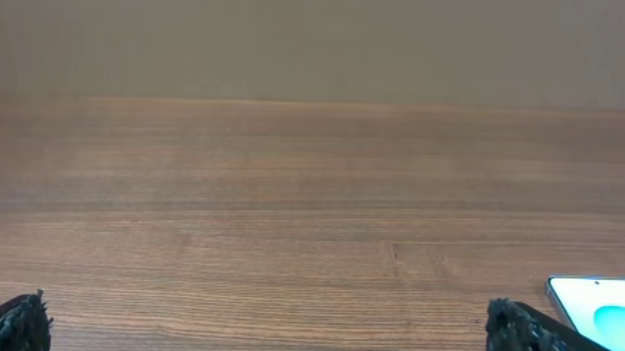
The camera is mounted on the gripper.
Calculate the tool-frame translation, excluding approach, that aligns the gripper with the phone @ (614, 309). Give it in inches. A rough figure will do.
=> 9 inches right, 6 inches down
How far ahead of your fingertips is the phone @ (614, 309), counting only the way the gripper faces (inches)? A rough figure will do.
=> around 7 inches
